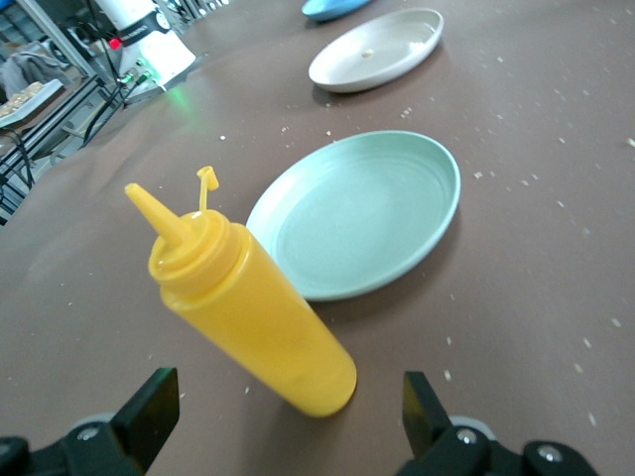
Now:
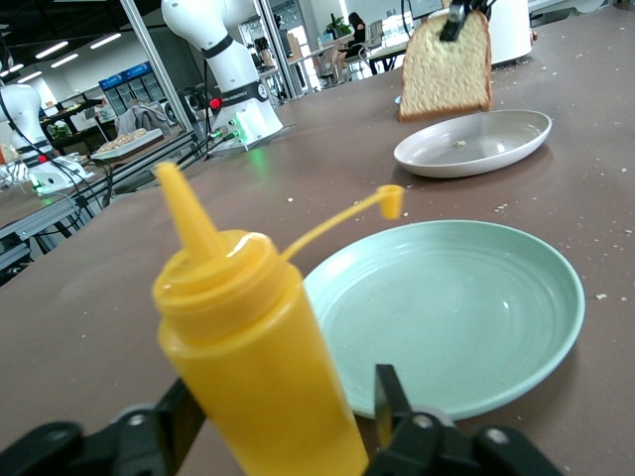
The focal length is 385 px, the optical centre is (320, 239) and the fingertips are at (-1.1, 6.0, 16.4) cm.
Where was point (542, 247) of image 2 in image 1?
[433, 145]
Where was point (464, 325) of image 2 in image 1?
[383, 218]
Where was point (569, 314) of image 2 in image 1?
[451, 194]
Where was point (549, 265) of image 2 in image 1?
[438, 158]
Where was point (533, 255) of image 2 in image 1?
[428, 152]
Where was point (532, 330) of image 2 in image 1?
[429, 211]
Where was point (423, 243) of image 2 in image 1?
[344, 158]
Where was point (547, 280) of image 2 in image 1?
[438, 170]
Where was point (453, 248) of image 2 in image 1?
[369, 157]
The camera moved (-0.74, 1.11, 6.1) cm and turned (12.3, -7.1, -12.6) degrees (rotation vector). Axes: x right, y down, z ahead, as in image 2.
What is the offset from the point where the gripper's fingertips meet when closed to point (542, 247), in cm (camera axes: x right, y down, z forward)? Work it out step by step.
Match in image 1: (433, 145)
Lens distortion: small
Without the rotation = (433, 145) rotated by (-12.3, 7.1, 12.6) degrees = (493, 259)
Shift in x = 493 - 542 = -49 px
Pixels from centre = 493 - 320 = 173 px
Depth = (focal length × move right - pixels from centre × move ahead) / shift = (385 × (-0.74) - 173 × 6.1) / (-49) = (-284.9 - 1055.3) / (-49) = -1340.2 / (-49) = 27.4 cm
Right of the camera ≈ 16.0 cm
Down from the camera ≈ 0.6 cm
Offset = (right, down, depth) - fingertips = (16.0, 0.6, 27.4) - (-1.1, 6.0, 16.4) = (17.1, -5.4, 11.0) cm
If I closed now, would that point be between the fingertips? no
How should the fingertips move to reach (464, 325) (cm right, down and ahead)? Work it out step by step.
Match in image 1: (383, 218)
Lens distortion: small
Without the rotation = (383, 218) rotated by (-12.3, 7.1, 12.6) degrees = (428, 322)
Shift in x = 428 - 464 = -36 px
Pixels from centre = 428 - 320 = 108 px
Depth = (focal length × move right - pixels from centre × move ahead) / shift = (385 × (-0.74) - 108 × 6.1) / (-36) = (-284.9 - 658.8) / (-36) = -943.7 / (-36) = 26.2 cm
Right of the camera = (x - centre x) × depth / focal length = (464 - 320) × 26.2 / 385 = 9.8 cm
Down from the camera = (y - centre y) × depth / focal length = (325 - 239) × 26.2 / 385 = 5.9 cm
Offset = (right, down, depth) - fingertips = (9.8, 5.9, 26.2) - (-1.1, 6.0, 16.4) = (10.9, -0.1, 9.8) cm
If I closed now, would that point be between the fingertips? no
